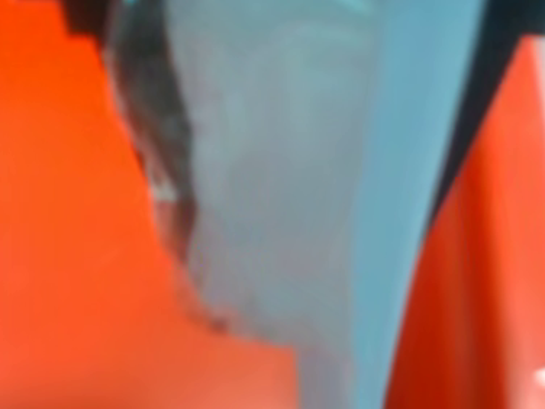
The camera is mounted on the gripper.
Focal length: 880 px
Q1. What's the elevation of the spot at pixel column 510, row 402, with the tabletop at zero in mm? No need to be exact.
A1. 77

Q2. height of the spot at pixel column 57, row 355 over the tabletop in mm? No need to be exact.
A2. 0

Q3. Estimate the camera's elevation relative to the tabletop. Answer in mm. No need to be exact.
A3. 223

